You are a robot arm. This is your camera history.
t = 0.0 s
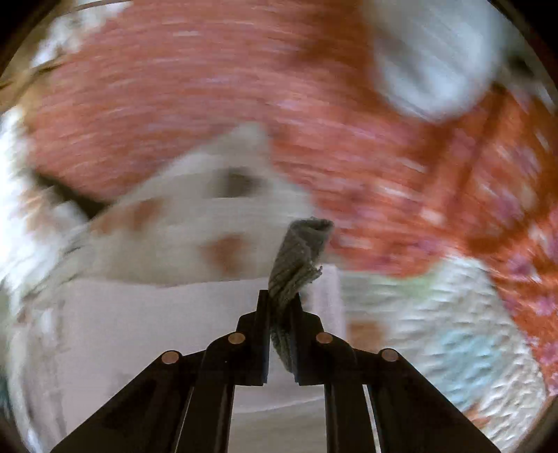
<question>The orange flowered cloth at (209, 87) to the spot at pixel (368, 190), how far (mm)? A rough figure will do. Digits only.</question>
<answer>318</answer>
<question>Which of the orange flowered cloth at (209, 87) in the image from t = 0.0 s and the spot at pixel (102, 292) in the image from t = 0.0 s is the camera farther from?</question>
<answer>orange flowered cloth at (209, 87) in the image from t = 0.0 s</answer>
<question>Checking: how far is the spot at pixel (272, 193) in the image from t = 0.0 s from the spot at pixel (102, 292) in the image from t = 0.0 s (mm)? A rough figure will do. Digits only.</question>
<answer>289</answer>
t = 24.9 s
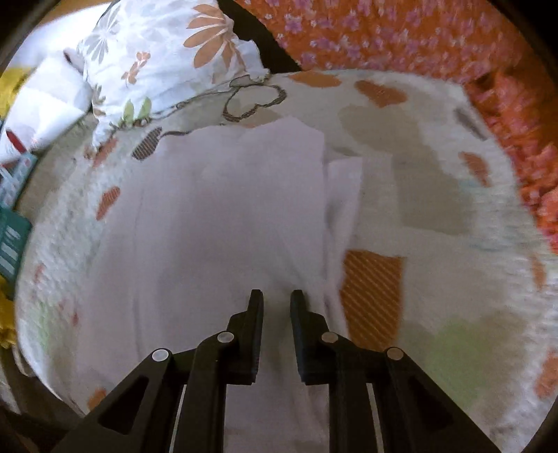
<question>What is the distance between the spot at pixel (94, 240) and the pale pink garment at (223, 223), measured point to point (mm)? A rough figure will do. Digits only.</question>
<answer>245</answer>
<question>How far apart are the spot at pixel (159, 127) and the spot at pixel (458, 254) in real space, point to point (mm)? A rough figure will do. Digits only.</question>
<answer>464</answer>
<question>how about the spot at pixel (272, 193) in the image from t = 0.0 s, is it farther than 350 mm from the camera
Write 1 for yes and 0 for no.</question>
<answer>0</answer>
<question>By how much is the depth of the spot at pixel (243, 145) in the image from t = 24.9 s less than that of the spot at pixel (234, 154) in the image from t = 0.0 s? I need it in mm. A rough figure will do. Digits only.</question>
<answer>161</answer>
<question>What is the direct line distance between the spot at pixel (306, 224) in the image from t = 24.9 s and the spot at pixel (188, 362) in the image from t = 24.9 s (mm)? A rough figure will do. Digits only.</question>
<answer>105</answer>
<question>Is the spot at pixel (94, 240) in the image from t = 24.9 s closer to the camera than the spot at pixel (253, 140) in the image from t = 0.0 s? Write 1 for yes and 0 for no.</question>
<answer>1</answer>
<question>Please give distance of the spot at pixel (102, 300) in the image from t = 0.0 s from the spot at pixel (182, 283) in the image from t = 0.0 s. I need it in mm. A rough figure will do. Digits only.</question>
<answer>150</answer>
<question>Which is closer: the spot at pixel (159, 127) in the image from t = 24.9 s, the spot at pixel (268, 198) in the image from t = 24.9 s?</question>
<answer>spot at pixel (268, 198) in the image from t = 24.9 s</answer>
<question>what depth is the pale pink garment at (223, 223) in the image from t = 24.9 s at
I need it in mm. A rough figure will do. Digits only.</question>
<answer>140</answer>
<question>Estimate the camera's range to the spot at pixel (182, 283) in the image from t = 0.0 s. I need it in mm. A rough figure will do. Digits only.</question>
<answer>226</answer>
